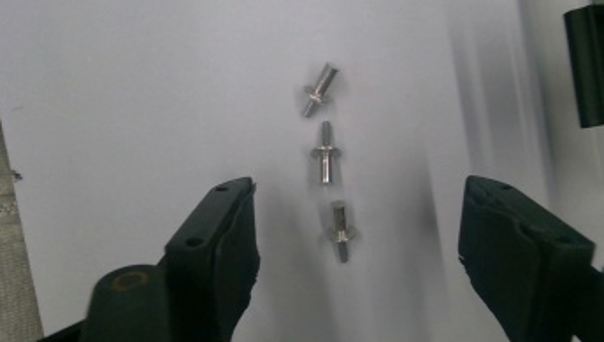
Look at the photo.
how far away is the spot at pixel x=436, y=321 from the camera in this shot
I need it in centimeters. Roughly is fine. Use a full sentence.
The camera is separated from the spot at pixel x=436, y=321 by 12 centimeters.
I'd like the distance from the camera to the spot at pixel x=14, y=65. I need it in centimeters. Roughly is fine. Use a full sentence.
The spot at pixel x=14, y=65 lies at roughly 12 centimeters from the camera.
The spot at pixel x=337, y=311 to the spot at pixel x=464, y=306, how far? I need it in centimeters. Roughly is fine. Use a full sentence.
The actual distance between the spot at pixel x=337, y=311 and the spot at pixel x=464, y=306 is close to 4 centimeters.
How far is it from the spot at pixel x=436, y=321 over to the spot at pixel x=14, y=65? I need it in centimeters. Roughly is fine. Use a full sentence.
In the real scene, the spot at pixel x=436, y=321 and the spot at pixel x=14, y=65 are separated by 15 centimeters, point to point.
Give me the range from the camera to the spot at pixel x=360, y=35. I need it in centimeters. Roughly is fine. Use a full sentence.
Looking through the camera, the spot at pixel x=360, y=35 is about 11 centimeters away.
